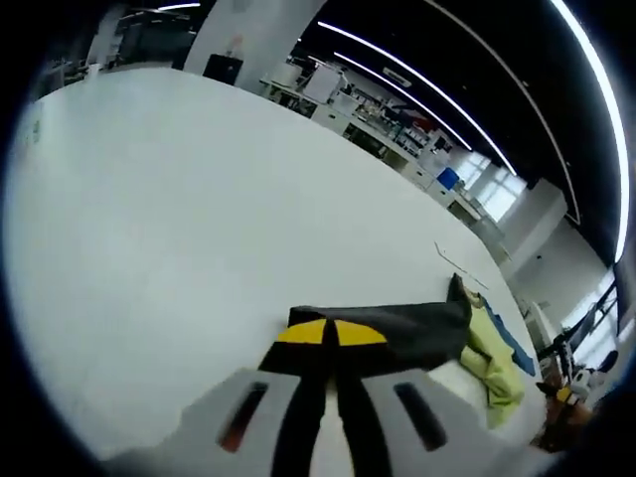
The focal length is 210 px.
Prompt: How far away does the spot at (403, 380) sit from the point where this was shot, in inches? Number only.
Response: 2.3

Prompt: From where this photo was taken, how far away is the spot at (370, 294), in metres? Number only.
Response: 0.253

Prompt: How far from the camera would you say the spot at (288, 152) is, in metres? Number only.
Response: 0.453

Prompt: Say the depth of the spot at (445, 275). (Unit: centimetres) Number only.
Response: 41.4

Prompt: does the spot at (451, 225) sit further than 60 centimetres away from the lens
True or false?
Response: True.

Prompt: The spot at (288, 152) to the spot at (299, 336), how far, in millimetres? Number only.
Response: 435

